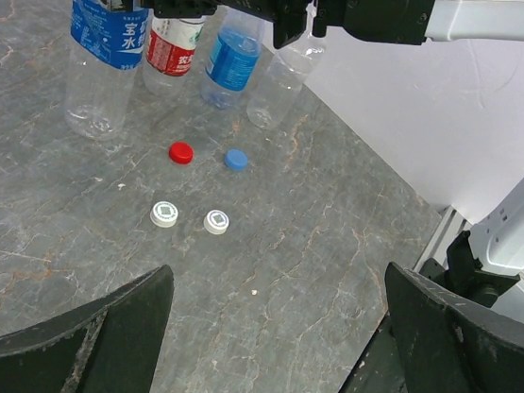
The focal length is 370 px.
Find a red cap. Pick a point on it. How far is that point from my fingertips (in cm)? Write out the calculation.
Where the fingertips would meet: at (279, 274), depth ~ 14.9 cm
Red cap: at (179, 151), depth ~ 50.0 cm
Forward = object depth - fingertip depth = 50.0 - 14.9 = 35.1 cm
Right of the fingertips ~ -13.8 cm
Down from the fingertips ~ -12.2 cm
Distance = sqrt(forward**2 + right**2 + down**2) = sqrt(35.1**2 + (-13.8)**2 + (-12.2)**2) = 39.6 cm
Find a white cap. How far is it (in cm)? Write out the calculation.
Pixel: (162, 214)
Opposite edges: (150, 214), (177, 214)
Size in the image = 177 - 150 = 27 px
True size ~ 3.1 cm
Depth = focal length * true size / size in the image = 370 * 3.1 / 27 = 42.5 cm
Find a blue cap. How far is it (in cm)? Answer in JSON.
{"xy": [236, 160], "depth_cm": 54.5}
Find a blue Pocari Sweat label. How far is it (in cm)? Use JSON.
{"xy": [112, 37], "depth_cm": 36.3}
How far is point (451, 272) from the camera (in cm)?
50.6
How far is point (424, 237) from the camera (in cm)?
68.5
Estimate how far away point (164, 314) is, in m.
0.140
